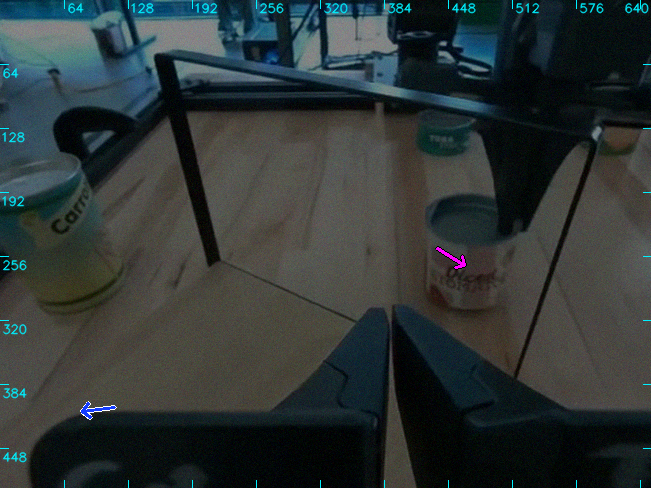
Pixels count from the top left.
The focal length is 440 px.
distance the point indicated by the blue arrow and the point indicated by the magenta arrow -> 23.3 cm
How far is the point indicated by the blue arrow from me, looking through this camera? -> 22.1 cm
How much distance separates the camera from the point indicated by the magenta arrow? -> 28.7 cm
